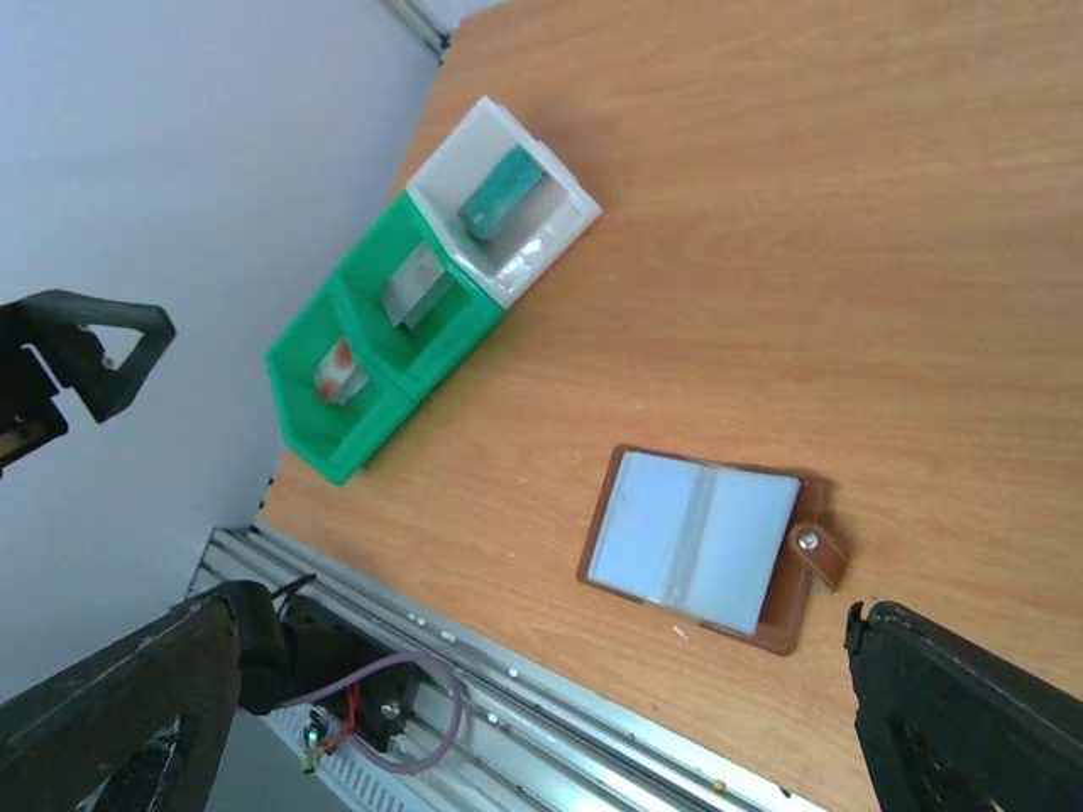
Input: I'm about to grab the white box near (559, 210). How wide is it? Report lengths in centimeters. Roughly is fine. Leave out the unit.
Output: 12
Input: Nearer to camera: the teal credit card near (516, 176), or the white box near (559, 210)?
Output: white box
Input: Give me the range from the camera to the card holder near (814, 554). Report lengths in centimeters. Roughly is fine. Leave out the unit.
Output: 37
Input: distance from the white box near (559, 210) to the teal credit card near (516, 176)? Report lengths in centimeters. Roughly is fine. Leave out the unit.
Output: 11
